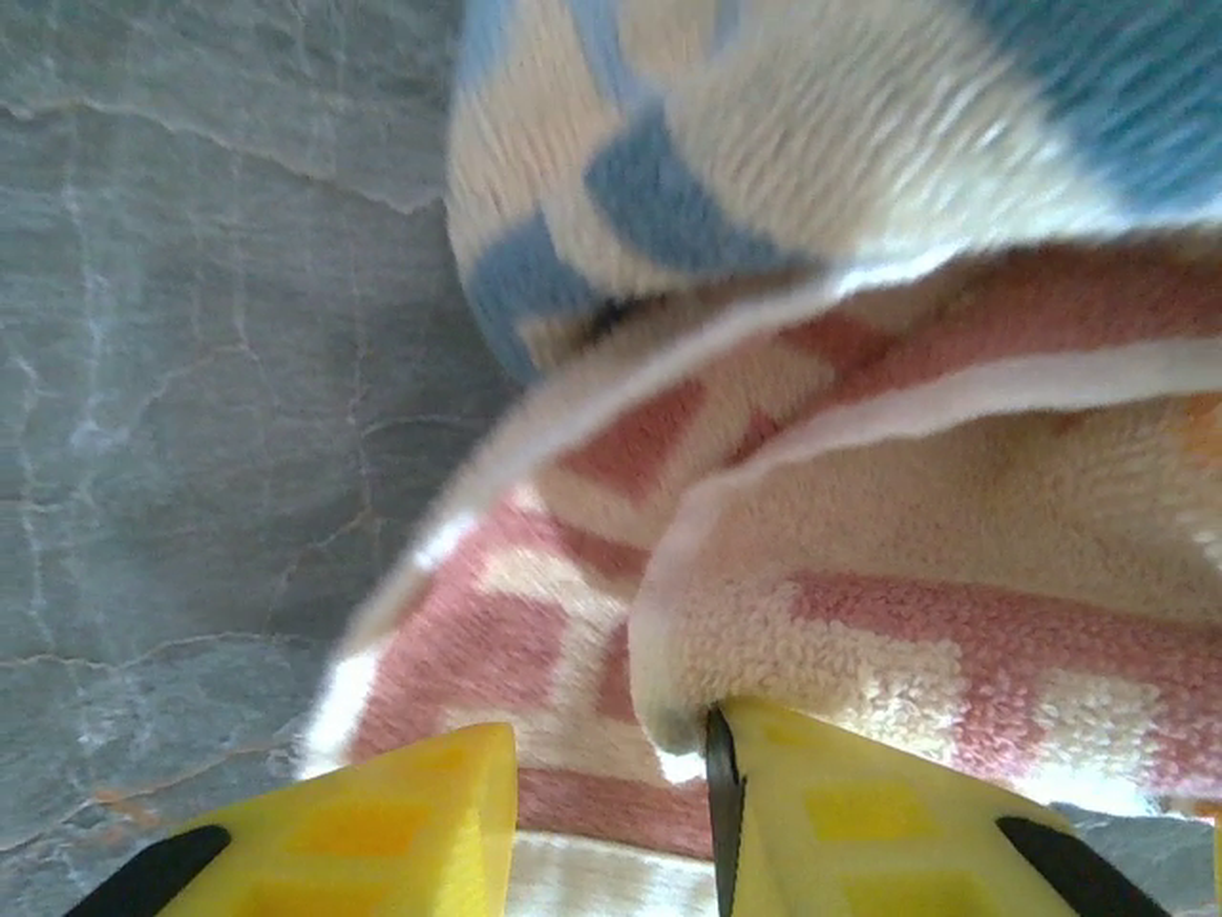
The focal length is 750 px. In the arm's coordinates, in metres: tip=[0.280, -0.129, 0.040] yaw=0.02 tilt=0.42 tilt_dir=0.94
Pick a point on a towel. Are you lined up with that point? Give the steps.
Towel: at (862, 574)
Going straight down, the gripper lands at: (573, 668)
Error right in the picture: about 0.036 m
Error up in the picture: about 0.017 m
Picture right, in the arm's axes = (cos(yaw), sin(yaw)) = (cos(0.02), sin(0.02)) = (1.000, 0.020)
Picture up, in the arm's axes = (-sin(yaw), cos(yaw)) = (-0.020, 1.000)
Move = error right * picture right + error up * picture up = 0.036 * (1.000, 0.020) + 0.017 * (-0.020, 1.000) = (0.036, 0.018) m
New position = tip + move = (0.280, -0.129) + (0.036, 0.018) = (0.316, -0.111) m
Length of the move = sqrt(0.036^2 + 0.018^2) = 0.040 m
Lined up (within 0.02 m)? 0.040 >= 0.02, so no
